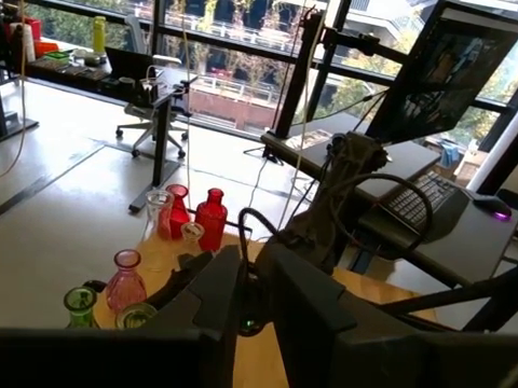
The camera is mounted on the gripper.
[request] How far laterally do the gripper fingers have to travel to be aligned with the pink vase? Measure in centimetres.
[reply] left by 14.5cm
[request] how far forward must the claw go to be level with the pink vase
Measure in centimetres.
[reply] 33.6cm
